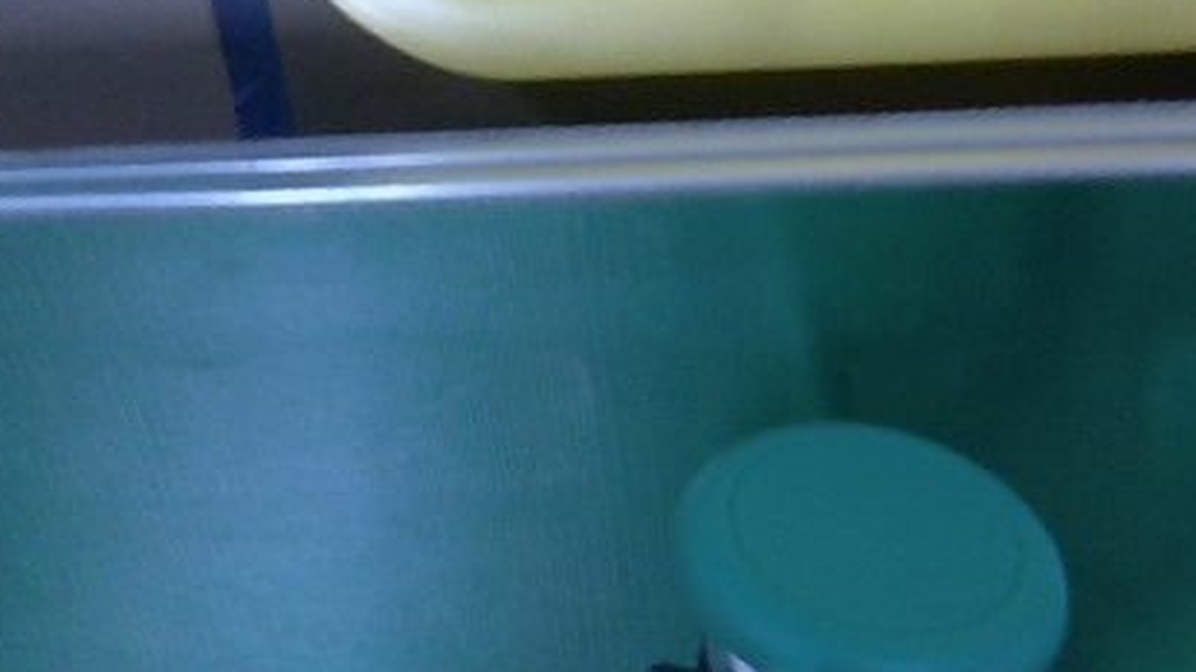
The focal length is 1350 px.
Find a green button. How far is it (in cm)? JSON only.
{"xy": [864, 566], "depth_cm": 14.1}
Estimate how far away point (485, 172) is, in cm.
16.0
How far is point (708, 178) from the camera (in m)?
0.152
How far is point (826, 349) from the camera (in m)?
0.156
